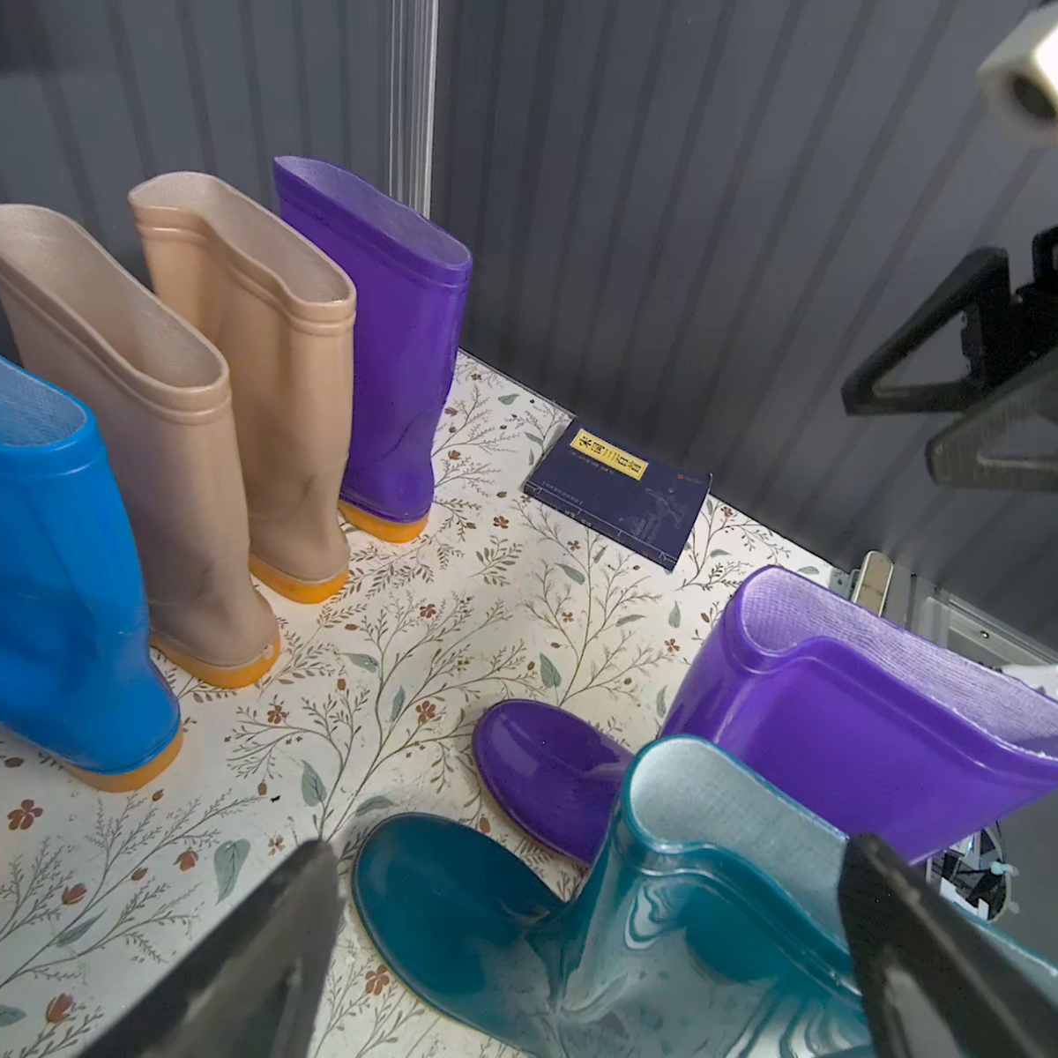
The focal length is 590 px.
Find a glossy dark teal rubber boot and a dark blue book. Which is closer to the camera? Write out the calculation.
Glossy dark teal rubber boot: at (694, 957), depth ≈ 19.8 cm
Dark blue book: at (623, 494), depth ≈ 67.1 cm
Comparison: 19.8 < 67.1
Answer: glossy dark teal rubber boot
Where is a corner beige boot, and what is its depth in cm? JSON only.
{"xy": [106, 343], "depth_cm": 25.9}
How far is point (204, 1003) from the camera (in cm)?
6.4
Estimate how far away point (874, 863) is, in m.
0.085
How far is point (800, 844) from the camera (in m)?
0.178
